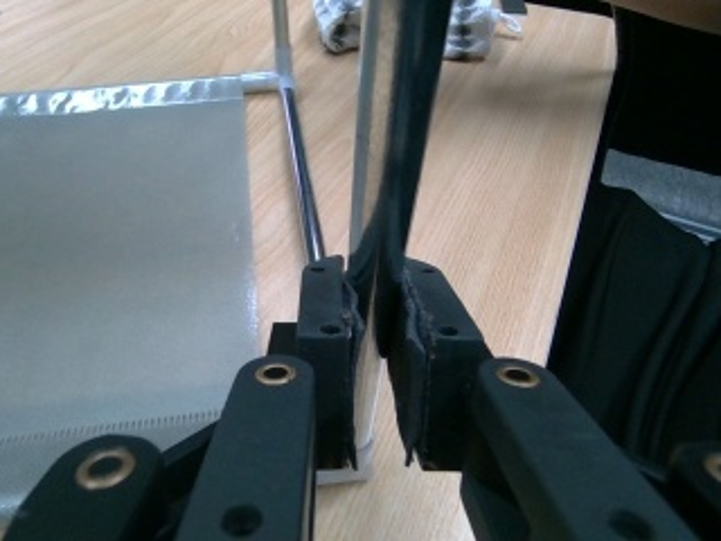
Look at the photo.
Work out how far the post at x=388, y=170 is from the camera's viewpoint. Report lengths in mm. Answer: 79 millimetres, roughly.
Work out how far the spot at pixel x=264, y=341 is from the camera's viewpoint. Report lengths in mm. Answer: 198 millimetres, roughly.
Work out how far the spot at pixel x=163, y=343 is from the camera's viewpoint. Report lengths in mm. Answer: 193 millimetres, roughly.
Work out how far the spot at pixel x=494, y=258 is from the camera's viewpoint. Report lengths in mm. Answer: 238 millimetres, roughly.
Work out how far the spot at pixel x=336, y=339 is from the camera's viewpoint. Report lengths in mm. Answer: 79 millimetres, roughly.
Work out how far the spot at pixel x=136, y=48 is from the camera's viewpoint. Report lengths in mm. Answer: 371 millimetres, roughly.
